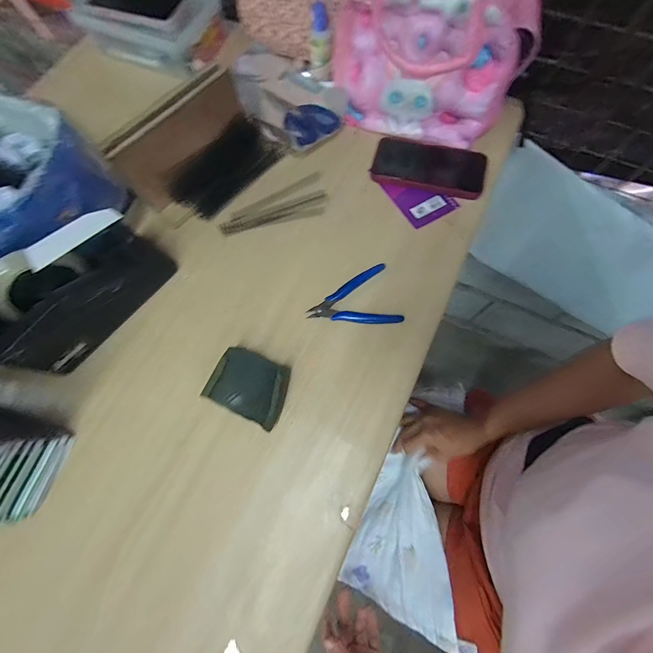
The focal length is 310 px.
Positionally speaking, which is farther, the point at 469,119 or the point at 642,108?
the point at 642,108

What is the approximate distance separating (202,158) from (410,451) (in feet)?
1.766

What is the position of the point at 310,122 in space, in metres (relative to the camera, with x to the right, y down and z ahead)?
(-0.026, -0.322, 0.486)

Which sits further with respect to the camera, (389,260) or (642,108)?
(642,108)

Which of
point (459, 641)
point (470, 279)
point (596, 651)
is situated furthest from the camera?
point (470, 279)

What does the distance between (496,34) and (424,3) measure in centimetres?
9.0

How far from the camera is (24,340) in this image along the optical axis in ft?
1.117

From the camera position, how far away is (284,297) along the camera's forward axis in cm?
42.5

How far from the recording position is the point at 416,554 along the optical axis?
0.459m

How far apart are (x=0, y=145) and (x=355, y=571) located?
824 millimetres

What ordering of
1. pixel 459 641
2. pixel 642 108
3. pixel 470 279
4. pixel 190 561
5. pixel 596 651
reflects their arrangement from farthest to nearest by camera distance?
pixel 470 279 > pixel 642 108 > pixel 459 641 > pixel 190 561 > pixel 596 651

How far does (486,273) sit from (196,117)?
839mm

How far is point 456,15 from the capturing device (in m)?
0.343

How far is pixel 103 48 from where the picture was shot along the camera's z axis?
1.884 ft

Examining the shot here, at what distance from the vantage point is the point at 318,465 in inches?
14.14

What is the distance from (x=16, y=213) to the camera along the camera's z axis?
1.023ft

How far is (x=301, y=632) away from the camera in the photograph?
31.3 centimetres

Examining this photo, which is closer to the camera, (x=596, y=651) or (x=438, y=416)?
(x=596, y=651)

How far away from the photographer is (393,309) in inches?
16.24

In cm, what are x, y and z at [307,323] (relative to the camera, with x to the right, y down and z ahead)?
(-2.5, -0.4, 40.8)

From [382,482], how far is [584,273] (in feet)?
1.901

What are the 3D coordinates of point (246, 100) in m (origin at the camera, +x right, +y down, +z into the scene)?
(-0.153, -0.433, 0.590)

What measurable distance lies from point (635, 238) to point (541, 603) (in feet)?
2.044
